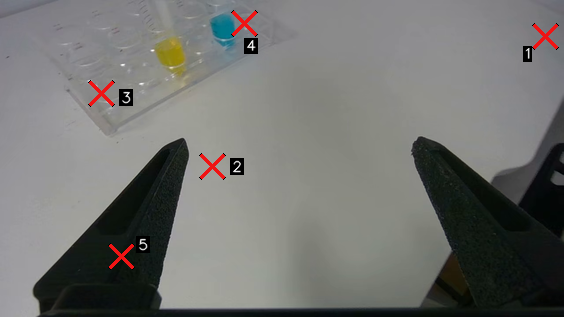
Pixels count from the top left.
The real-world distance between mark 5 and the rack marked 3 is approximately 0.32 m.
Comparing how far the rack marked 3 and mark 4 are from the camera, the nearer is the rack marked 3.
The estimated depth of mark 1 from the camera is 0.49 m.
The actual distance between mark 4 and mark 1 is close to 0.52 m.
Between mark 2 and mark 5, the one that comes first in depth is mark 5.
